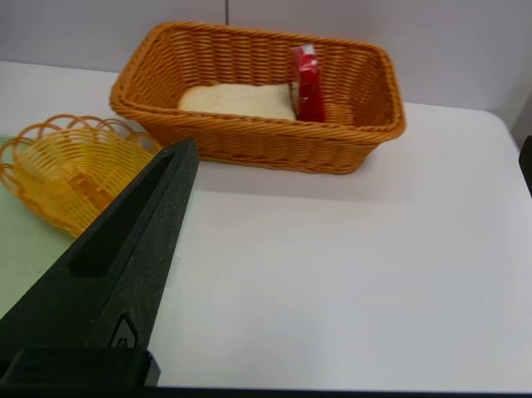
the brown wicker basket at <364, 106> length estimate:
288 millimetres
